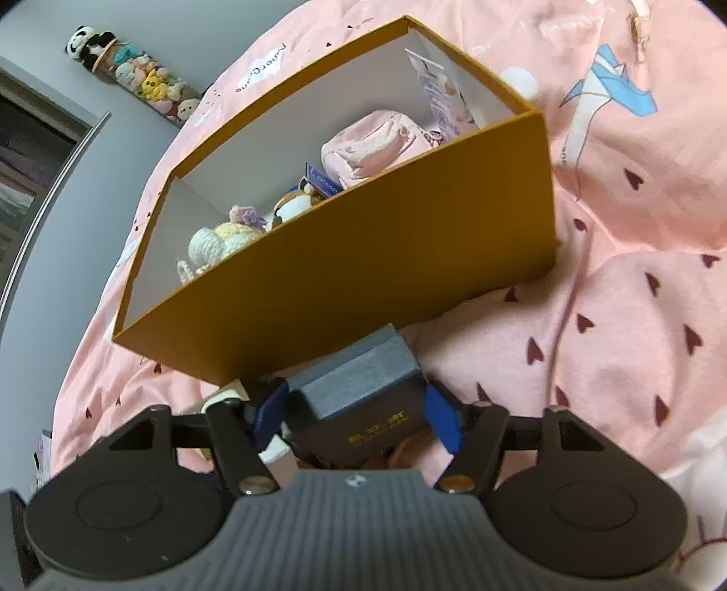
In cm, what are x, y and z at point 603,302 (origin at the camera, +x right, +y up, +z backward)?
(12.9, 0.2, -14.5)

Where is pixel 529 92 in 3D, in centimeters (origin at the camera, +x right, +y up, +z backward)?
(12.5, 15.5, -18.9)

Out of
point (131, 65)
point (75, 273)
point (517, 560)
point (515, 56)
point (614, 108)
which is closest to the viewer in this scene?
point (517, 560)

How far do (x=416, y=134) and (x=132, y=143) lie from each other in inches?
79.16

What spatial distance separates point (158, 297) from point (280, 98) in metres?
0.209

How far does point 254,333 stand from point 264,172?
0.675ft

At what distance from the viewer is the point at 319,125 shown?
0.297 m

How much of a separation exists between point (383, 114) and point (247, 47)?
6.576 ft

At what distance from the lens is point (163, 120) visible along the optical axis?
1.711 meters

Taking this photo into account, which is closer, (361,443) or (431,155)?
(431,155)

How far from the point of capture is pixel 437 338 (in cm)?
20.6

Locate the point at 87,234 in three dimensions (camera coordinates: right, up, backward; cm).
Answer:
(-126.0, 33.1, -119.3)

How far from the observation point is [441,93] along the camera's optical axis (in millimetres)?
173

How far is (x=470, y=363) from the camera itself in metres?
0.177

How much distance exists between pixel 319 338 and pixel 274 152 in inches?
8.25

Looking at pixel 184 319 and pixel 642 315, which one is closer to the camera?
pixel 642 315

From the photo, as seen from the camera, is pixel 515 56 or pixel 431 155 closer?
pixel 431 155

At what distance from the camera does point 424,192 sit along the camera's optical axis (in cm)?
13.1

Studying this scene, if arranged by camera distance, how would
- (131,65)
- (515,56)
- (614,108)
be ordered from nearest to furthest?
1. (614,108)
2. (515,56)
3. (131,65)

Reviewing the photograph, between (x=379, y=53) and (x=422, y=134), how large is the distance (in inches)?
3.52

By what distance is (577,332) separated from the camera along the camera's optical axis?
148 mm

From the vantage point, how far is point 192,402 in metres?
0.290

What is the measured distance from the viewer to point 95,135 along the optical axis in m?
1.281
